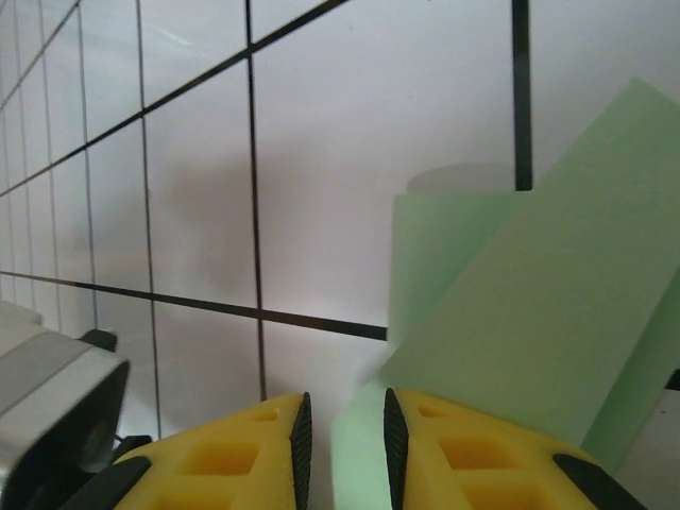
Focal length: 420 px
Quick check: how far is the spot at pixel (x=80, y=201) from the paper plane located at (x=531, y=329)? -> About 12.9 inches
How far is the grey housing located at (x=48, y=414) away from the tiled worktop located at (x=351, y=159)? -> About 3.9 inches
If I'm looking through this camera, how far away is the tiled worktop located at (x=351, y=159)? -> About 5.0 inches
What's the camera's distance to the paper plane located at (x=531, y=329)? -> About 3.4 inches
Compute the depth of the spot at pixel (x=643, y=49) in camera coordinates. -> About 3.0 inches
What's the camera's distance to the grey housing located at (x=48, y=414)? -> About 3.5 inches
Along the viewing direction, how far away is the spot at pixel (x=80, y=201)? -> About 12.2 inches
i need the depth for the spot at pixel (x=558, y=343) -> About 3.3 inches
